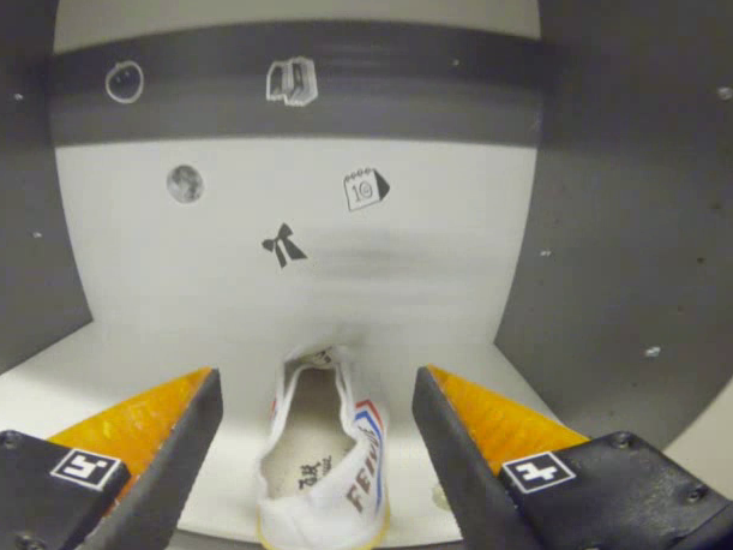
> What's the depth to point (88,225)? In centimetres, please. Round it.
33 cm
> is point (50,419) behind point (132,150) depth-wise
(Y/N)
N
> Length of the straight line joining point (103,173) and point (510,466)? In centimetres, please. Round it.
41 cm
